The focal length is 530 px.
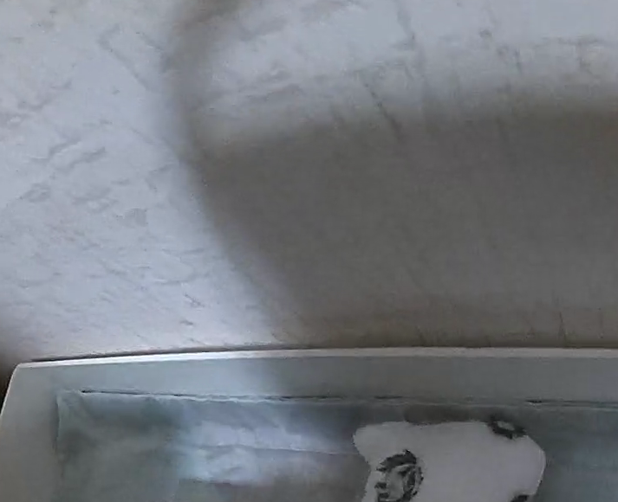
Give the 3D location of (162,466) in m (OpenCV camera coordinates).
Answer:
(-0.058, 0.077, 0.184)

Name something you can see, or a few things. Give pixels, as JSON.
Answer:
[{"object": "textured wall", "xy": [411, 73]}]

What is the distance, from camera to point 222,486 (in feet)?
0.554

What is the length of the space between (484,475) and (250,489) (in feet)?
0.283

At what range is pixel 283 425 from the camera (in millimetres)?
167

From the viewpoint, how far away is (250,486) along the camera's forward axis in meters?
0.165

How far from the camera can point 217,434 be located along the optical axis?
180 millimetres

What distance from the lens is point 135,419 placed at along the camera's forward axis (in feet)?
0.641

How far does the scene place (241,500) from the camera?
0.534ft

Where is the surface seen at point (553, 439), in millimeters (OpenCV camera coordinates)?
(68, 51, 131)

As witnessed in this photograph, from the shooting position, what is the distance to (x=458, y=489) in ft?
0.350

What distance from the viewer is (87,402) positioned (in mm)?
203
